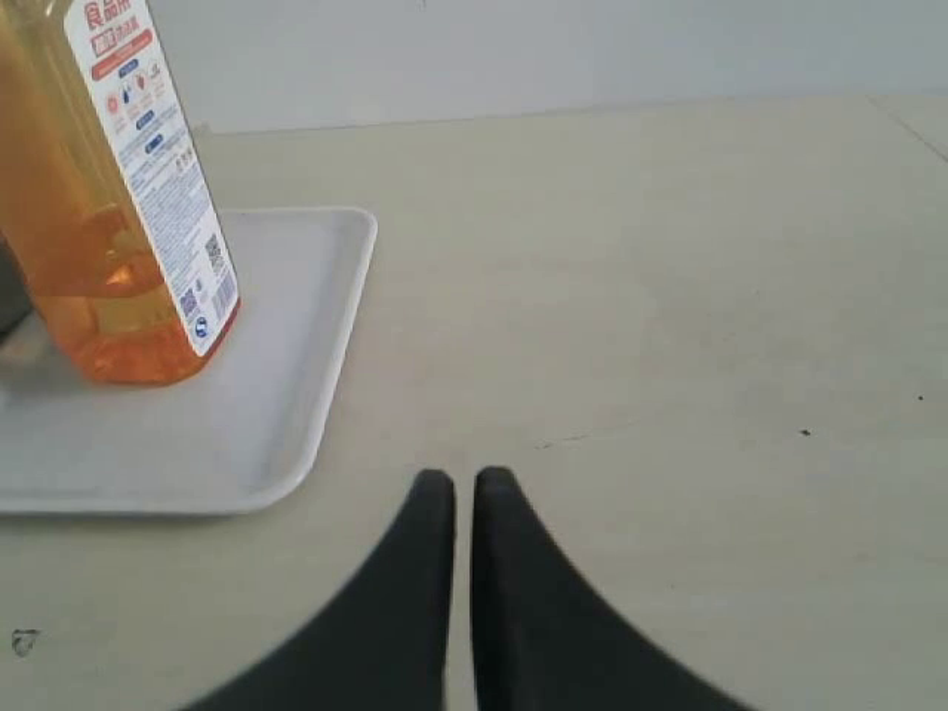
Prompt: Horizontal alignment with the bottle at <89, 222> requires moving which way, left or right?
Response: left

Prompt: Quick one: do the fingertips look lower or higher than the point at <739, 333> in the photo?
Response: lower

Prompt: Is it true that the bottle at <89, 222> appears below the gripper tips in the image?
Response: no

